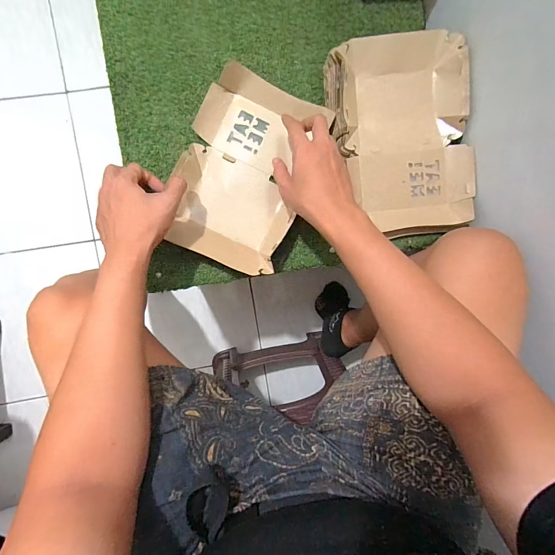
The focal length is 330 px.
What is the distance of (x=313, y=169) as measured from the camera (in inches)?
16.10

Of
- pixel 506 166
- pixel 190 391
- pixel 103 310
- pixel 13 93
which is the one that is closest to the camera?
pixel 103 310

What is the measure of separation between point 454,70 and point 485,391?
477 millimetres

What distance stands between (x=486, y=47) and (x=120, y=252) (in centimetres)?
58.3

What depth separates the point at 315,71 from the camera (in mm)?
539

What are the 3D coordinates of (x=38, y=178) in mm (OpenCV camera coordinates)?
(-666, -274, 924)

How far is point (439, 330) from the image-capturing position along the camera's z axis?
1.099 ft

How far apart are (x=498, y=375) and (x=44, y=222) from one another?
1095 mm

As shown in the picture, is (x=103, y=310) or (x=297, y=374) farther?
(x=297, y=374)

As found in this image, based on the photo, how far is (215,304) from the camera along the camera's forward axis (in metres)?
0.950

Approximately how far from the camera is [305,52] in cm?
53.8

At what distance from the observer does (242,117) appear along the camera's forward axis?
1.718ft

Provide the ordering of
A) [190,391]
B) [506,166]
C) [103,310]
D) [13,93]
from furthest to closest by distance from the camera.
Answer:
[13,93]
[506,166]
[190,391]
[103,310]

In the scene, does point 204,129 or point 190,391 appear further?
point 204,129

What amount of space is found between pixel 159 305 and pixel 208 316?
0.149 metres

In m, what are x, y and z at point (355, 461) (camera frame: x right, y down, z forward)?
(0.097, 0.228, 0.412)

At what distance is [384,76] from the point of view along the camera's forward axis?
0.525m

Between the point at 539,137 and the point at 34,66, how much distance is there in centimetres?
119.2

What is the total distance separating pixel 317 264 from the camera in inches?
21.44

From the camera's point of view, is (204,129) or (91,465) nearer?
(91,465)

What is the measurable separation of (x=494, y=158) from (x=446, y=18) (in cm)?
24.4

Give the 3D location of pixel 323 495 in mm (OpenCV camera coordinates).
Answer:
(52, 245, 372)

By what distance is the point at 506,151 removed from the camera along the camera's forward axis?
0.477m
